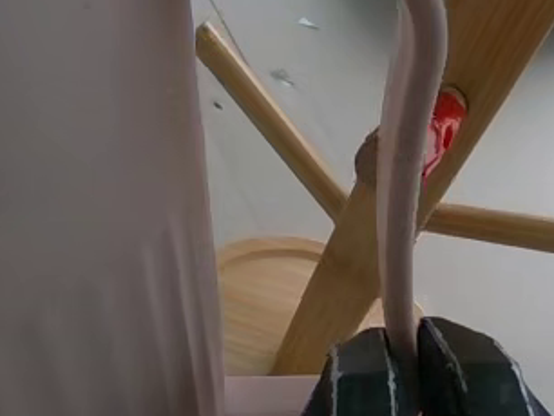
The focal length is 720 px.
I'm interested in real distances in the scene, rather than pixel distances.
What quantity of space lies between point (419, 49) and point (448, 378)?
3.6 centimetres

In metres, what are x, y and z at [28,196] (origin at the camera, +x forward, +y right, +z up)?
(0.069, -0.023, 0.001)

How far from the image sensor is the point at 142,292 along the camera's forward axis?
3.23 inches

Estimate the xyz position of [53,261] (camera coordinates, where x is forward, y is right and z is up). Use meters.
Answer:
(0.072, -0.022, -0.005)

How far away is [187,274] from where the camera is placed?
0.09m

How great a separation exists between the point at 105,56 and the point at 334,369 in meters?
0.04

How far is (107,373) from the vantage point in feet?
0.27

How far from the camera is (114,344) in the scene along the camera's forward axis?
8.1cm

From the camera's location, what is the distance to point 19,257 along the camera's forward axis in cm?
7.0

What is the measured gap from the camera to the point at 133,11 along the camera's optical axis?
0.07 meters

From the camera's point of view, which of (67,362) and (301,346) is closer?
(67,362)

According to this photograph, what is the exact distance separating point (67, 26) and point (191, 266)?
0.04 meters

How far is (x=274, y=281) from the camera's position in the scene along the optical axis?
0.924ft

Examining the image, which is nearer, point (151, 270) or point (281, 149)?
point (151, 270)

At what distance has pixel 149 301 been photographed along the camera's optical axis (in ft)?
0.27

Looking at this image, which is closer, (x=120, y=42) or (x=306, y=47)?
(x=120, y=42)

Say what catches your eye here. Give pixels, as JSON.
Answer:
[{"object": "red-tipped peg", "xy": [444, 125]}]
